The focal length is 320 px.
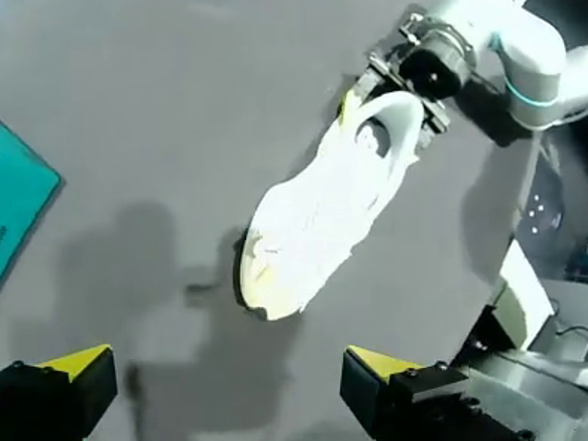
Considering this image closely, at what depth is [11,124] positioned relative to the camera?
0.976 feet

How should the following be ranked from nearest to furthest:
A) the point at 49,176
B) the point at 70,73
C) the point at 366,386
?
1. the point at 366,386
2. the point at 49,176
3. the point at 70,73

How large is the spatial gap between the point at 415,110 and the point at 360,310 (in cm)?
25.6

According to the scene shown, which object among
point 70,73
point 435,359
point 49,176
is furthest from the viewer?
point 435,359

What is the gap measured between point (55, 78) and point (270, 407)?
1.805ft

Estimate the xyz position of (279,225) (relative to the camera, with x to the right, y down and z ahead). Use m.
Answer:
(-0.014, 0.005, 0.313)

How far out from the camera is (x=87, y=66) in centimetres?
33.1

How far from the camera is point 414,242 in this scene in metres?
0.427

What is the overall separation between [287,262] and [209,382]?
0.626 feet

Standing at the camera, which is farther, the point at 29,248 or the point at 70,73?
the point at 70,73

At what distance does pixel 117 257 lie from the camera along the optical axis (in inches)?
13.07

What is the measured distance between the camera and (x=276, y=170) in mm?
385

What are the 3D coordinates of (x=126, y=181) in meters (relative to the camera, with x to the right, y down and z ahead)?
(-0.199, -0.050, 0.340)

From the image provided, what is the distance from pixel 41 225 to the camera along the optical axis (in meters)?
0.307

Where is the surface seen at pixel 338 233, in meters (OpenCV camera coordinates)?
(0.043, 0.012, 0.309)

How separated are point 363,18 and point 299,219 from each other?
14.76 inches

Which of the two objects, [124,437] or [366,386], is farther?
[124,437]

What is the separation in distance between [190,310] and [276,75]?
1.062ft

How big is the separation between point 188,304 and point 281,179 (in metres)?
0.188

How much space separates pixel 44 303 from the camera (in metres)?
0.301

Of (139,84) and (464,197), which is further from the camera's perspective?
(464,197)

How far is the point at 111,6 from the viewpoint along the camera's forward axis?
34.2cm

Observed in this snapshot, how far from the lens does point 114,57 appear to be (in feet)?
1.121
